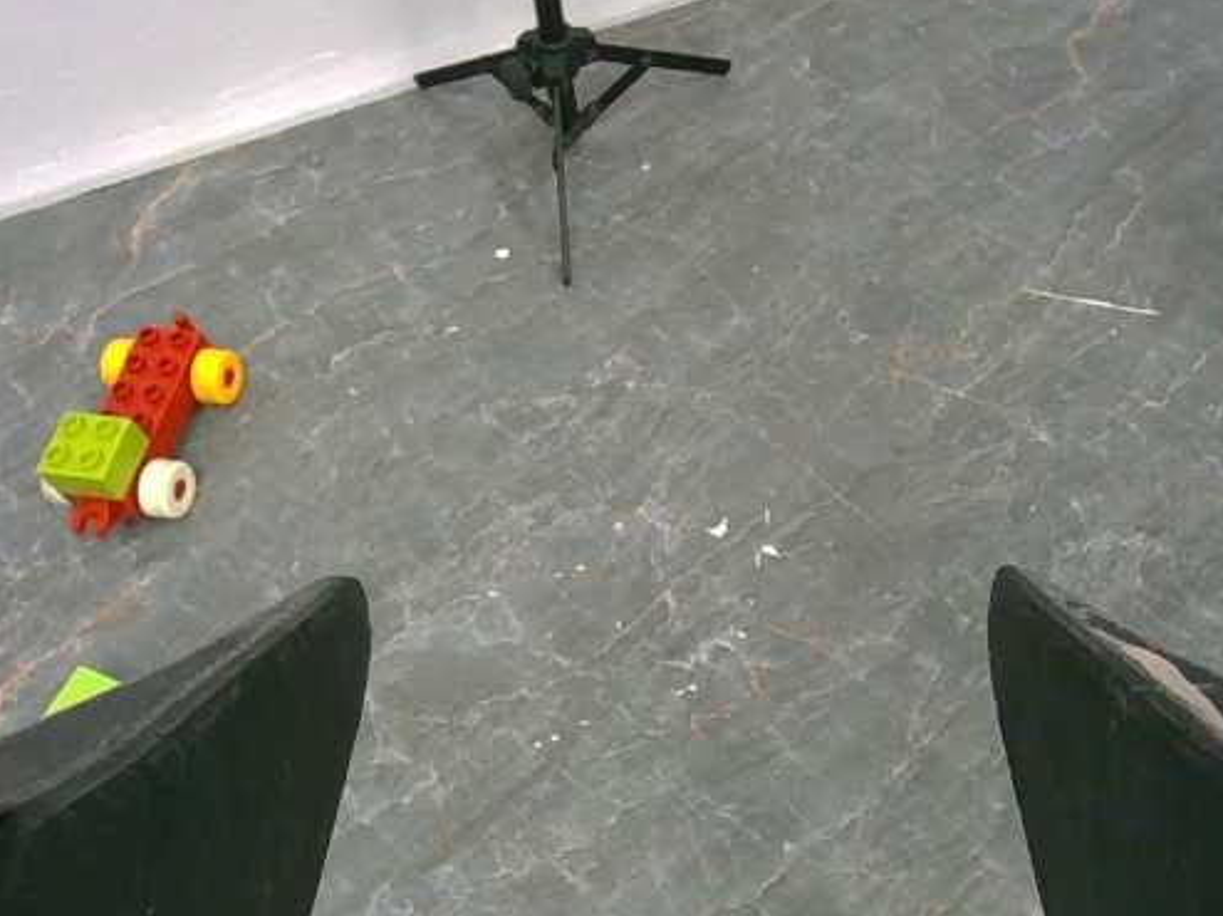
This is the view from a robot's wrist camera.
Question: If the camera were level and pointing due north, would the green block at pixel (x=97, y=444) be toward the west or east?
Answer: West

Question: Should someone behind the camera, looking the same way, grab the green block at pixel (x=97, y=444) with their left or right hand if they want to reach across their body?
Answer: Right

